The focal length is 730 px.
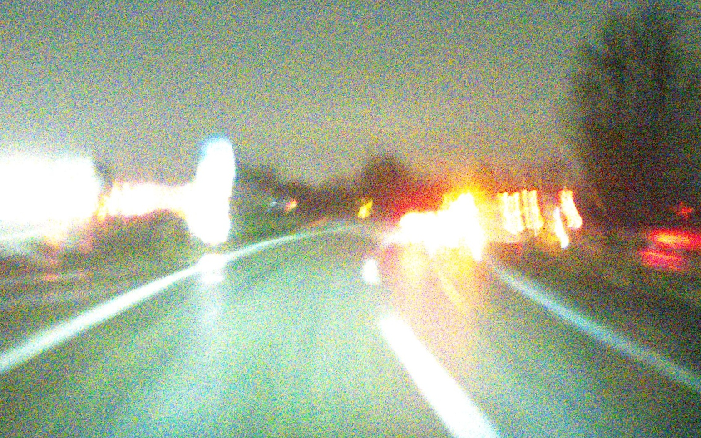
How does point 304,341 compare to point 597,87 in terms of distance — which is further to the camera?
point 597,87

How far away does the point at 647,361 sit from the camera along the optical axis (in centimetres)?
818

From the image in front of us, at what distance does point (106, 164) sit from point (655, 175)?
1398 inches

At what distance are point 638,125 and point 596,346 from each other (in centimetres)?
2663

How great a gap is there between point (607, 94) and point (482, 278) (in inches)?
687

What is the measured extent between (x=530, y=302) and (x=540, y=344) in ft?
13.9

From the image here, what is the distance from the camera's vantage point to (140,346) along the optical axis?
308 inches

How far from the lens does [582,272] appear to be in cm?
1998

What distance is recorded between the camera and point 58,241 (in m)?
49.9

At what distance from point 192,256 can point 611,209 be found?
26.2m

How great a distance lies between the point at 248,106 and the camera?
82.4ft

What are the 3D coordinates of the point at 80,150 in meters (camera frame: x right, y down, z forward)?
(-18.69, -4.49, 50.15)

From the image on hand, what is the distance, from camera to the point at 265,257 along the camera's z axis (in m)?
25.4

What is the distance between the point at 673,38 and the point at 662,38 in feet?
1.87

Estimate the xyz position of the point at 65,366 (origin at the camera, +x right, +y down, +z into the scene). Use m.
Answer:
(-2.65, 1.30, 6.76)

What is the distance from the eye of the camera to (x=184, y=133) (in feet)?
91.0

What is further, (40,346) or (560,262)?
(560,262)

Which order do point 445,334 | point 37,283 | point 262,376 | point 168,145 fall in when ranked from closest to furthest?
point 262,376
point 445,334
point 37,283
point 168,145

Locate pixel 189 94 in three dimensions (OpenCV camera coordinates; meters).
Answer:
(-6.07, -4.47, 27.38)

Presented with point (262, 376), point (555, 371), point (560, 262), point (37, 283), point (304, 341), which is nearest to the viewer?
point (262, 376)

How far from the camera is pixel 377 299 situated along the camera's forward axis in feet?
41.1

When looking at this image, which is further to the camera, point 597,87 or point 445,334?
point 597,87

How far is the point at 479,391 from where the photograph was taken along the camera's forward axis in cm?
642
